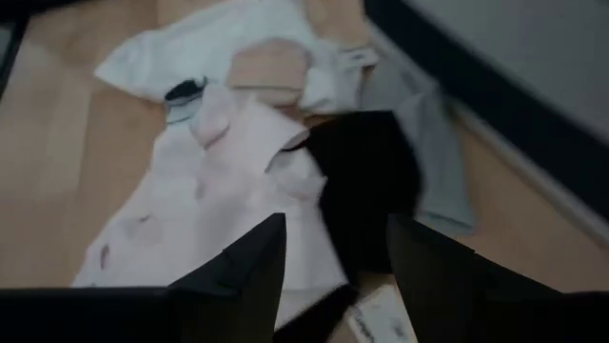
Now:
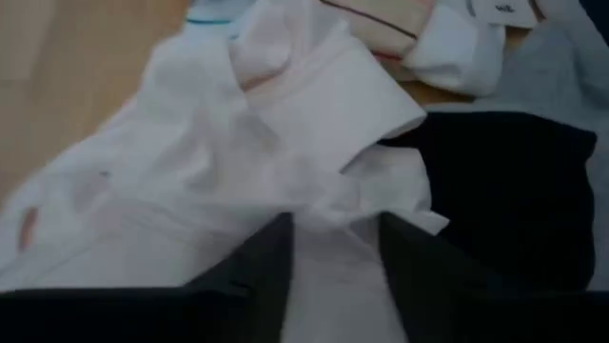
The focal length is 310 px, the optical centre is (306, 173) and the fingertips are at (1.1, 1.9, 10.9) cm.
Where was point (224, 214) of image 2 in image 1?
[208, 208]
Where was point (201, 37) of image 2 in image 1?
[176, 127]
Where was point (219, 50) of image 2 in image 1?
[187, 132]
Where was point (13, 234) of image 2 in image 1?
[97, 262]
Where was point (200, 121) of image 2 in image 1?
[189, 170]
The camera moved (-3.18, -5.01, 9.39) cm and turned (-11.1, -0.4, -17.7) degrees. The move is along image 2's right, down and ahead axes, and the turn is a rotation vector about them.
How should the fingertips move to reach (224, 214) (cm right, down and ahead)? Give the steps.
Match in image 1: (208, 208)
Lens distortion: small
Without the rotation = (208, 208) rotated by (11.1, 0.4, 17.7) degrees = (213, 117)
Parallax in y = 117 − 214 = -97 px
Pixels from centre = 117 − 173 = -56 px
Depth = (focal length × move down − pixels from centre × move ahead) ÷ parallax = (310 × (-5.01) − (-56) × 9.39) ÷ (-97) = (-1553.1 − (-525.84)) ÷ (-97) = -1027.26 ÷ (-97) = 10.6 cm
Right of the camera = (x − centre x) × depth ÷ focal length = (224 − 306) × 10.6 ÷ 310 = -2.8 cm
Down from the camera = (y − centre y) × depth ÷ focal length = (214 − 173) × 10.6 ÷ 310 = 1.4 cm
Offset = (right, down, depth) − fingertips = (-2.8, 1.4, 10.6) − (1.1, 1.9, 10.9) = (-3.9, -0.5, -0.3) cm
Between the fingers? maybe
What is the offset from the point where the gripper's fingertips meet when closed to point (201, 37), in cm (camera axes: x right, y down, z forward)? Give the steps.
Match in image 1: (176, 127)
Lens distortion: small
Without the rotation = (176, 127) rotated by (11.1, 0.4, 17.7) degrees = (201, 24)
Parallax in y = 24 − 37 = -13 px
Pixels from centre = 24 − 173 = -149 px
Depth = (focal length × move down − pixels from centre × move ahead) ÷ parallax = (310 × (-5.01) − (-149) × 9.39) ÷ (-13) = (-1553.1 − (-1399.11)) ÷ (-13) = -153.99 ÷ (-13) = 11.8 cm
Right of the camera = (x − centre x) × depth ÷ focal length = (201 − 306) × 11.8 ÷ 310 = -4.0 cm
Down from the camera = (y − centre y) × depth ÷ focal length = (37 − 173) × 11.8 ÷ 310 = -5.2 cm
Offset = (right, down, depth) − fingertips = (-4.0, -5.2, 11.8) − (1.1, 1.9, 10.9) = (-5.1, -7.1, 0.9) cm
Between the fingers? no
